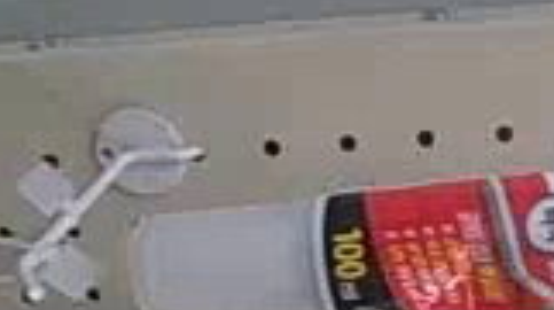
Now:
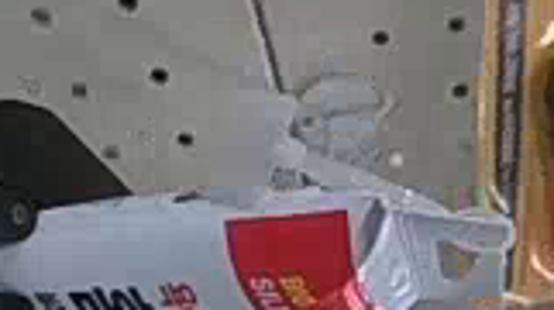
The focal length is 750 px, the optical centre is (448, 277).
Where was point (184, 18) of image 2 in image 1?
out of view
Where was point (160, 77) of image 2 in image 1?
out of view
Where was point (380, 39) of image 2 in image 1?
out of view
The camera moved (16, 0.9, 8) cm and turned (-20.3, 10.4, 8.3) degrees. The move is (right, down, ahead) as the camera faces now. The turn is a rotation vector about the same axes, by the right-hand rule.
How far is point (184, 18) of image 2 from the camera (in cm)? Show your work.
Match in image 1: out of view, so can't triangulate
Depth by eye ≈ 25.8 cm
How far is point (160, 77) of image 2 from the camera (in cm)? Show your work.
Match in image 1: out of view, so can't triangulate
Depth by eye ≈ 27.3 cm
